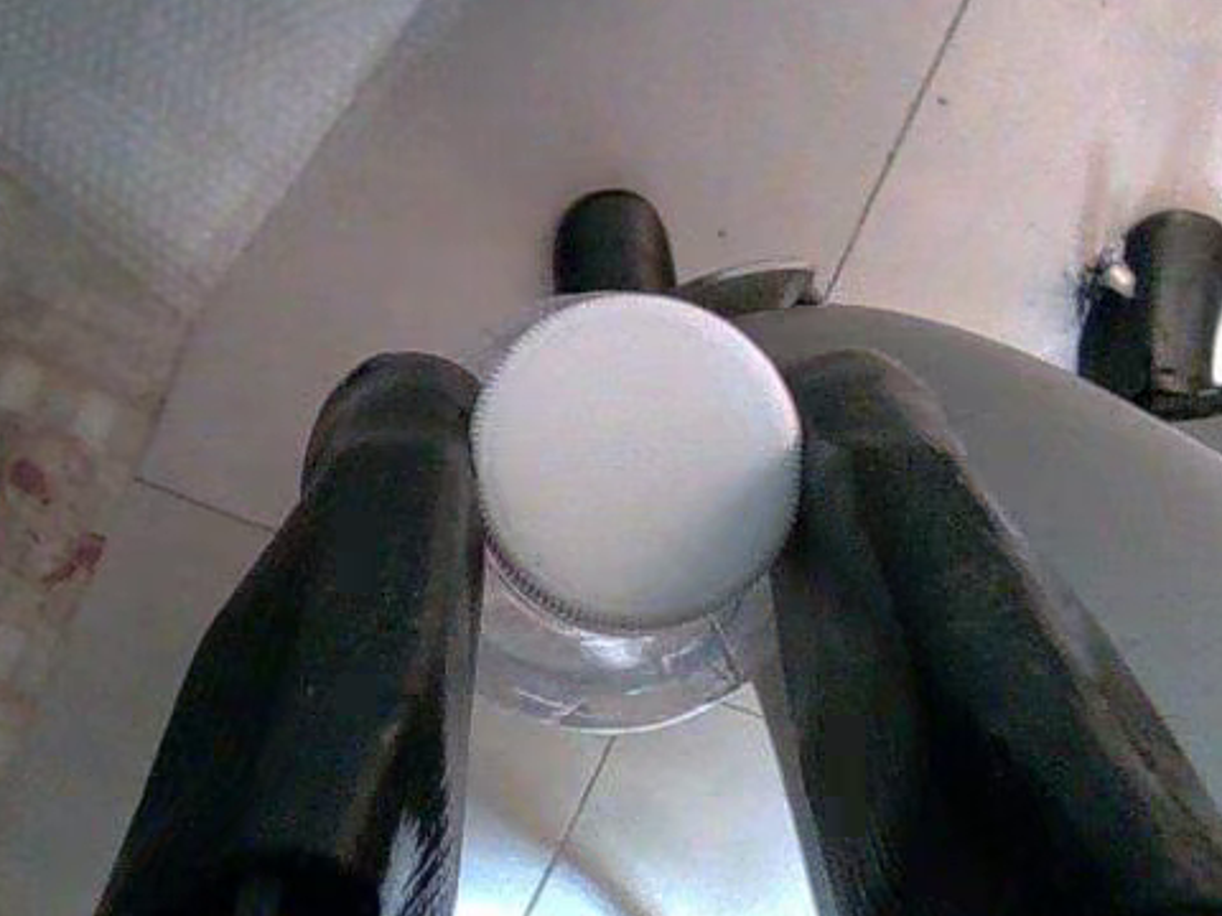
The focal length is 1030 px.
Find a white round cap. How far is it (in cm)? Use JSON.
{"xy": [632, 423], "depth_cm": 8.5}
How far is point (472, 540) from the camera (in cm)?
7.8
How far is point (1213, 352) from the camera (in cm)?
61.4
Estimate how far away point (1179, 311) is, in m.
0.604
